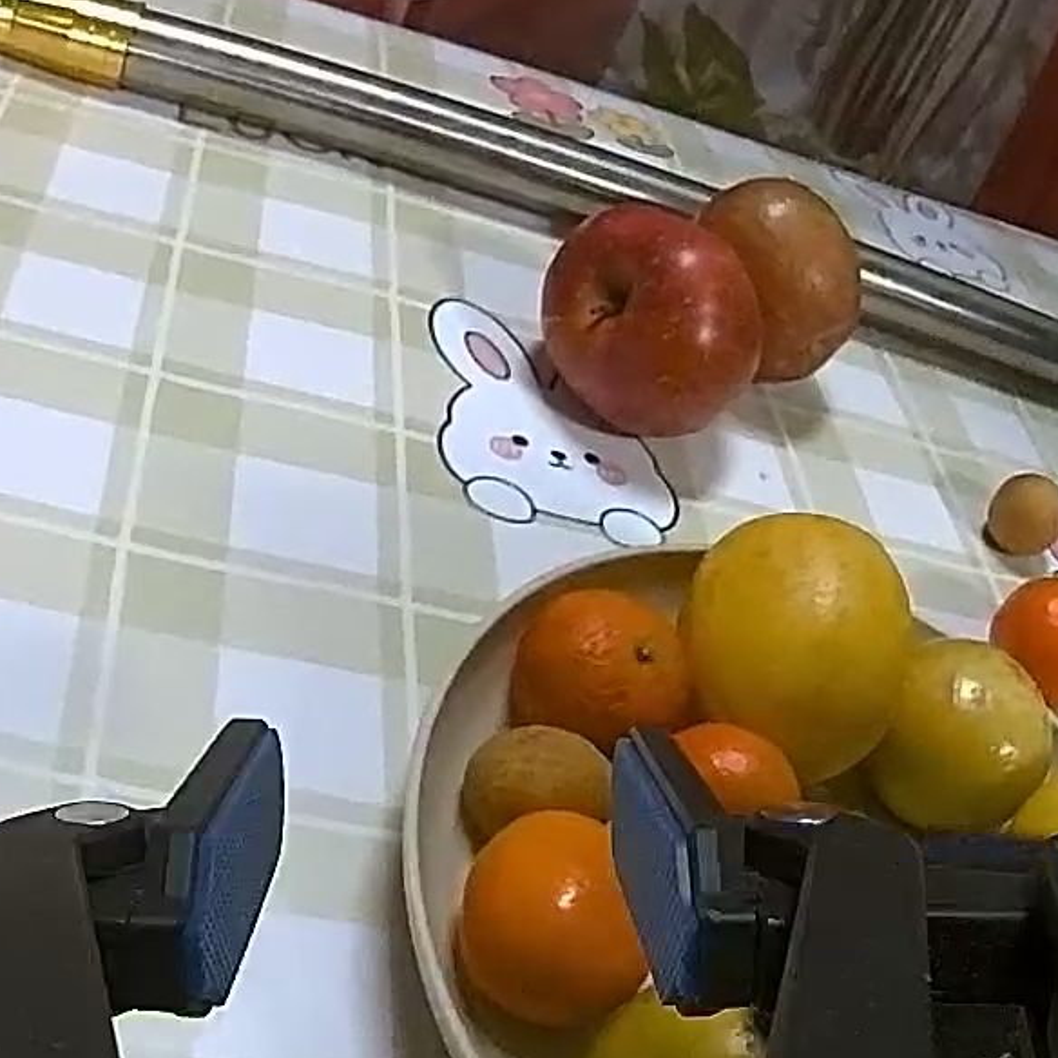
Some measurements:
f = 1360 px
Operator: If this photo were printed as a transparency, would the long metal pole at (96, 40) appear on the left or right when viewed face-down?
Robot: right
Operator: Which way would a fan aimed from the brown fruit at (801, 252) at the long metal pole at (96, 40) push the air, left or right as seen by the camera?
Robot: left
Operator: To keep a napkin apart from the brown fruit at (801, 252), which side of the photo, right or left, should it be placed on?
Robot: left
Operator: Going from the top of the image toward the bottom, which do you get to later: the brown fruit at (801, 252) or the long metal pole at (96, 40)?
Robot: the brown fruit
